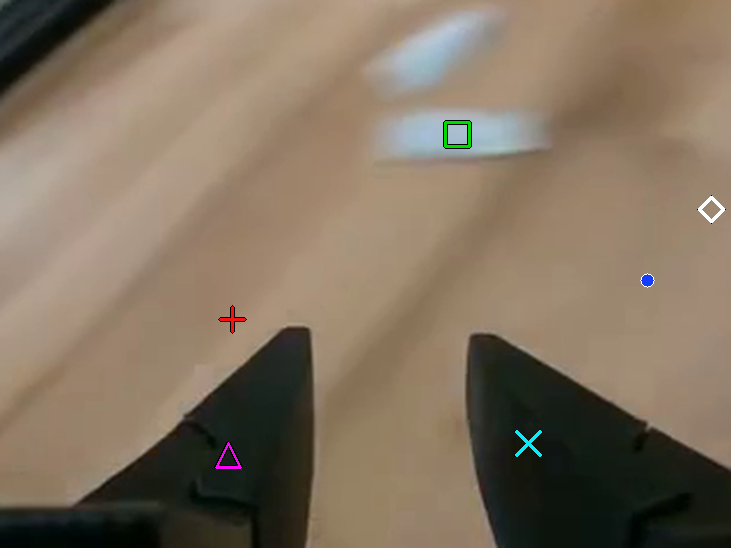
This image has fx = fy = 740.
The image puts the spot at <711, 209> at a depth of 304mm.
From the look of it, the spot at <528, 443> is 83mm from the camera.
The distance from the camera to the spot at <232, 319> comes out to 297mm.
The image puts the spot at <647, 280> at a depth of 293mm.
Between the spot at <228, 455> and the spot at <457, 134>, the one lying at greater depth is the spot at <457, 134>.
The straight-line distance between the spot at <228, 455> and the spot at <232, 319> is 232mm.
